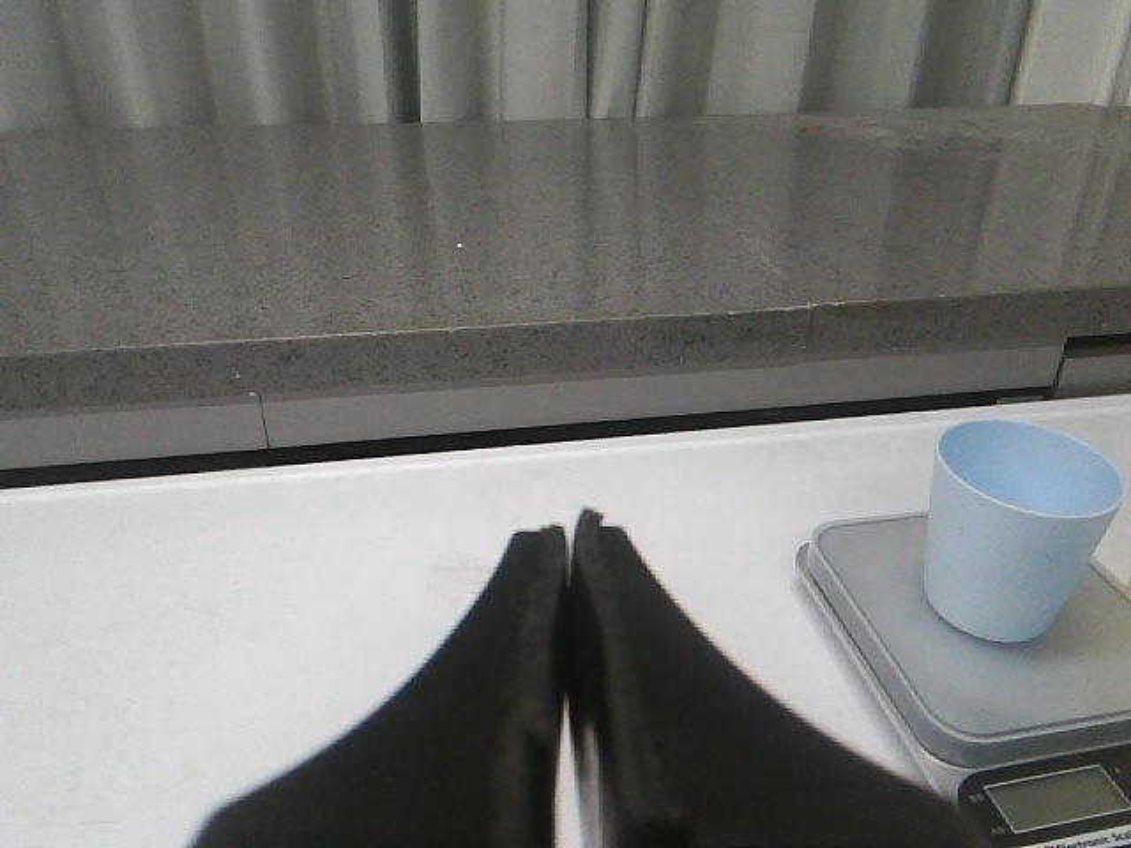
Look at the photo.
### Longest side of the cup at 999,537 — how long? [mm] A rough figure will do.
100mm

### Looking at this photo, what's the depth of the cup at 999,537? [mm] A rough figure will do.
362mm

